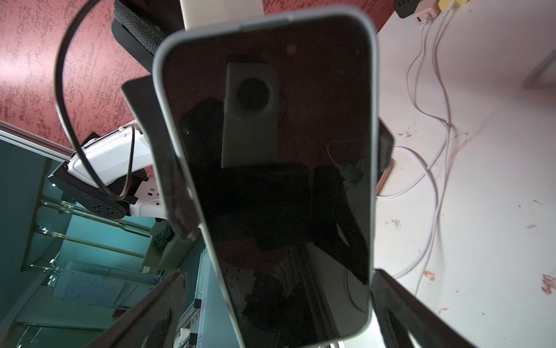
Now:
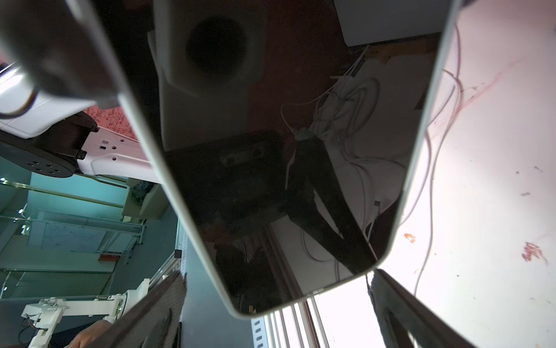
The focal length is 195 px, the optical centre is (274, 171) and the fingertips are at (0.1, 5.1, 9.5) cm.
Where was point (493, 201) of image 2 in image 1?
[503, 235]
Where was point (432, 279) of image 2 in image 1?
[459, 318]
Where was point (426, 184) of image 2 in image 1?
[436, 221]
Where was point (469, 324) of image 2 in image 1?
out of view
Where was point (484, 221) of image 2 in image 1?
[498, 255]
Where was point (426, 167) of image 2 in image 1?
[435, 205]
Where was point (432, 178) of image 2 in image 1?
[440, 215]
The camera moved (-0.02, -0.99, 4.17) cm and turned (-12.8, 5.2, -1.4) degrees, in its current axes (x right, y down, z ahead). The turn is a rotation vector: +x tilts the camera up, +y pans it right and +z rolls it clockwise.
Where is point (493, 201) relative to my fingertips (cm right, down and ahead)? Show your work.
Match in image 1: (503, 235)
Lens distortion: small
Without the rotation = (503, 235) rotated by (12.8, -5.2, 1.4) degrees = (455, 190)
Disparity in x = 455 - 493 = -38 px
Pixels from centre = 455 - 274 = 181 px
Depth = (focal length * move right - pixels from centre * move ahead) / disparity = (195 * (-0.02) - 181 * 4.17) / (-38) = (-3.9 - 754.77) / (-38) = -758.67 / (-38) = 20.0 cm
Right of the camera ~ 22.6 cm
Down from the camera ~ 3.0 cm
From the fingertips = (right, down, depth) - fingertips = (22.6, 3.0, 20.0) - (0.1, 5.1, 9.5) = (22.5, -2.1, 10.5) cm
Would the fingertips close on that exact spot? no
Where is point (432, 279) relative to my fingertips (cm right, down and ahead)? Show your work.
Match in image 1: (459, 318)
Lens distortion: small
Without the rotation = (459, 318) rotated by (12.8, -5.2, 1.4) degrees = (406, 255)
Disparity in x = 406 - 432 = -26 px
Pixels from centre = 406 - 274 = 132 px
Depth = (focal length * move right - pixels from centre * move ahead) / disparity = (195 * (-0.02) - 132 * 4.17) / (-26) = (-3.9 - 550.44) / (-26) = -554.34 / (-26) = 21.3 cm
Right of the camera ~ 17.4 cm
Down from the camera ~ 11.1 cm
From the fingertips = (right, down, depth) - fingertips = (17.4, 11.1, 21.3) - (0.1, 5.1, 9.5) = (17.3, 6.0, 11.8) cm
Would the fingertips close on that exact spot? no
